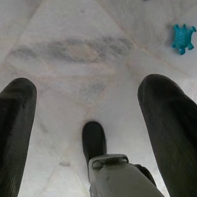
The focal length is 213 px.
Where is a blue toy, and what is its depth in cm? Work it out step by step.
Position in the image: (183, 38)
Edges: (182, 54), (185, 25)
Span in pixels = sqrt((185 - 182)^2 + (54 - 25)^2) = 29 px
Actual span ≈ 9.1 cm
Distance = focal length * actual span / span in pixels = 213 * 9.1 / 29 = 66.8 cm
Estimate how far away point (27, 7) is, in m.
0.682
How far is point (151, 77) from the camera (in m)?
0.099
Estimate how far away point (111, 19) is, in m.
0.666
